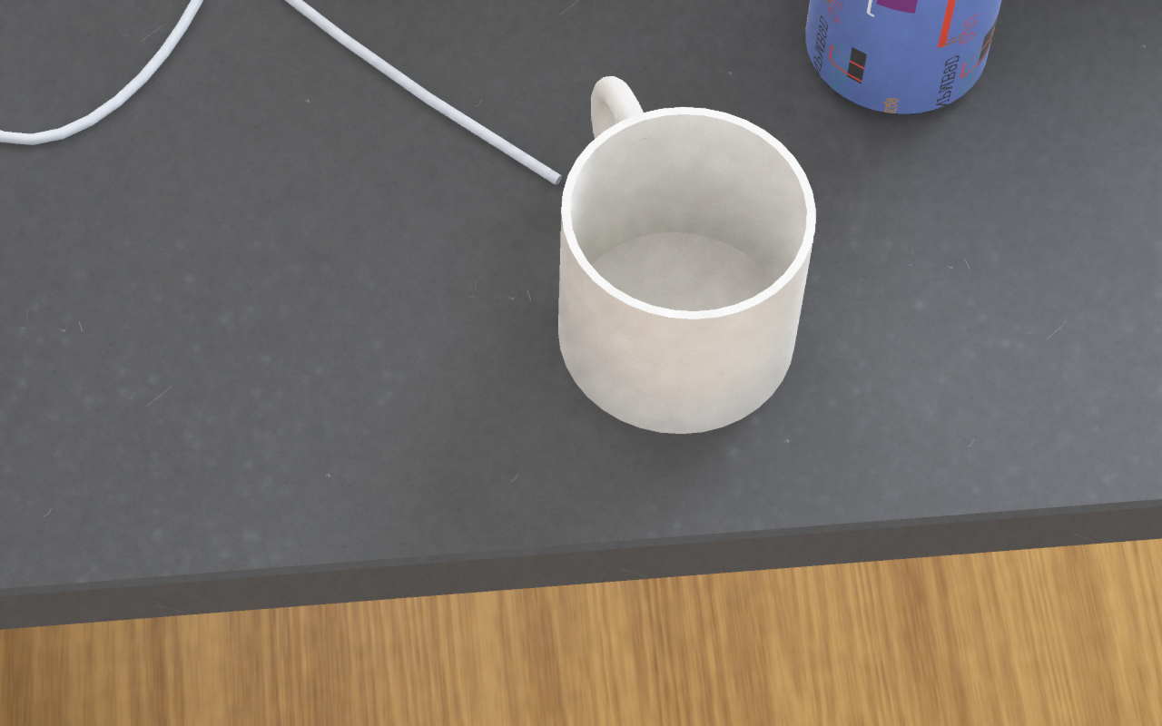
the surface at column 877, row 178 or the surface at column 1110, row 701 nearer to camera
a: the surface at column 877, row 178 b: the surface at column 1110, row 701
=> a
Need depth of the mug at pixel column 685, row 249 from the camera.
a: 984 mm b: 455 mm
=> a
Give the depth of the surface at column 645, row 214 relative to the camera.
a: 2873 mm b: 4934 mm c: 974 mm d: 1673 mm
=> c
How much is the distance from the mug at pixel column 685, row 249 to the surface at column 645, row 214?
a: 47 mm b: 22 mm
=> b
